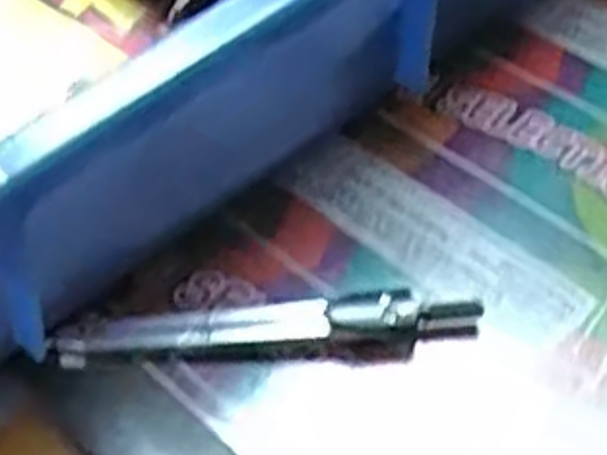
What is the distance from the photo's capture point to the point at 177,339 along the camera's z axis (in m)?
0.31

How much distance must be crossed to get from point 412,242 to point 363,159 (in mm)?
35

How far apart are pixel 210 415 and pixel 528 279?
9.9 centimetres

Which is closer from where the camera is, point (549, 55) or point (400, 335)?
point (400, 335)

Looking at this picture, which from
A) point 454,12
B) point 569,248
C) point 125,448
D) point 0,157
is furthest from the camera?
point 454,12

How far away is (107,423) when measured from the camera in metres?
0.29

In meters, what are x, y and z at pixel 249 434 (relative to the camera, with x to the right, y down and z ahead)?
(-0.014, 0.052, 0.293)

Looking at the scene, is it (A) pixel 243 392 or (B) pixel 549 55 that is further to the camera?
(B) pixel 549 55

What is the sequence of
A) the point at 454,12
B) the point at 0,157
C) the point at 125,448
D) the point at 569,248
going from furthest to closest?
the point at 454,12 → the point at 569,248 → the point at 125,448 → the point at 0,157

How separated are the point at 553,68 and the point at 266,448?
0.570ft

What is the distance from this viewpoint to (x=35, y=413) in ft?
0.96

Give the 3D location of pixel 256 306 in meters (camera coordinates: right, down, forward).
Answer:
(-0.013, 0.022, 0.321)

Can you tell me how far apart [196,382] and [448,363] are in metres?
0.07

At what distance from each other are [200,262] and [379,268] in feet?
0.17

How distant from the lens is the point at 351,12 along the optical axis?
0.32 m

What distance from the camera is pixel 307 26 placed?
12.04 inches

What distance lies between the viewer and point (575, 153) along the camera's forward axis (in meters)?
0.36

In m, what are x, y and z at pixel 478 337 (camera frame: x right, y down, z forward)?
(0.047, 0.030, 0.319)

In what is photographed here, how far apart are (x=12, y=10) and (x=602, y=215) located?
0.688 ft

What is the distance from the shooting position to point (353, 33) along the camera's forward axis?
0.33 meters

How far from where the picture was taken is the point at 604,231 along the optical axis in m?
0.34

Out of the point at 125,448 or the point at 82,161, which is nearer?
the point at 82,161

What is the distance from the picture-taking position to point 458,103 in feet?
1.25
